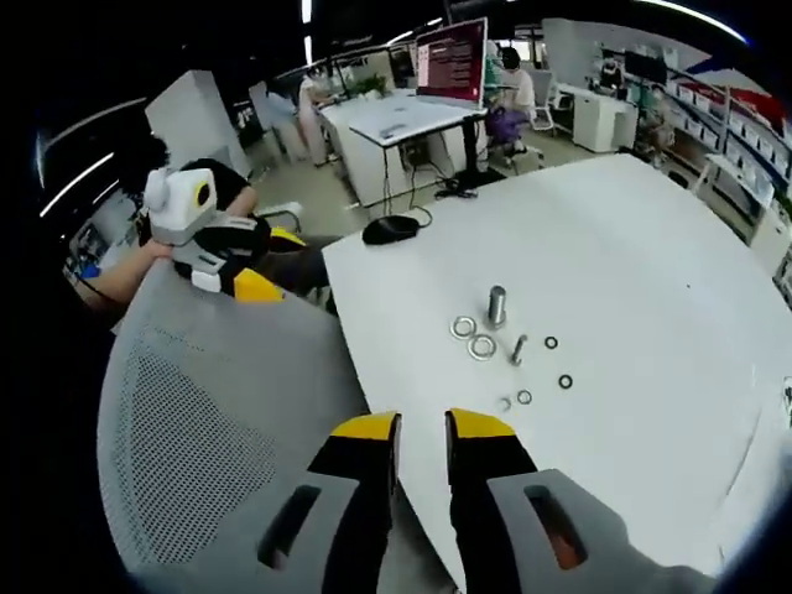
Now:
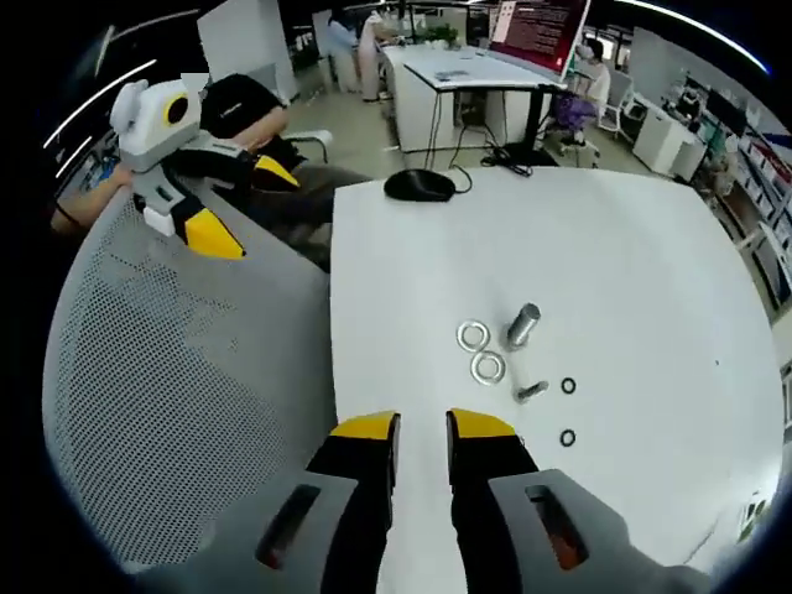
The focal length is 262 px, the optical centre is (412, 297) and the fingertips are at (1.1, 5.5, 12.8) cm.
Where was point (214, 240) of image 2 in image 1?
[259, 289]
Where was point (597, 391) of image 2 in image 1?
[577, 340]
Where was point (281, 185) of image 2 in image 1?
[291, 246]
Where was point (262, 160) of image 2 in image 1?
[274, 229]
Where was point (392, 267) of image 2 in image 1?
[386, 296]
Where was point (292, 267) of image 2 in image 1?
[307, 313]
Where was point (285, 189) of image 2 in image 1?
[294, 250]
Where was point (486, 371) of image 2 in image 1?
[481, 349]
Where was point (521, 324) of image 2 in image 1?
[495, 305]
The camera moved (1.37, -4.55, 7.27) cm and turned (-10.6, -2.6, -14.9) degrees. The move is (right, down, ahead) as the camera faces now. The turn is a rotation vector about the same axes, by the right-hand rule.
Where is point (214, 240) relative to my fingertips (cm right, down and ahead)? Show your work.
Same point in image 1: (259, 289)
Lens distortion: too large to triangulate
Depth ≈ 13.4 cm
Right of the camera ≈ -13.1 cm
Down from the camera ≈ -3.8 cm
From the fingertips = (right, down, depth) − fingertips = (-13.1, -3.8, 13.4) − (1.1, 5.5, 12.8) = (-14.2, -9.3, 0.6) cm
Would closing now pinch that exact spot? no
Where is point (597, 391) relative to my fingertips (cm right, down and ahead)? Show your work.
Same point in image 1: (577, 340)
Lens distortion: too large to triangulate
Depth ≈ 22.3 cm
Right of the camera ≈ 20.5 cm
Down from the camera ≈ 10.5 cm
From the fingertips = (right, down, depth) − fingertips = (20.5, 10.5, 22.3) − (1.1, 5.5, 12.8) = (19.4, 5.0, 9.5) cm
Would closing now pinch that exact spot? no
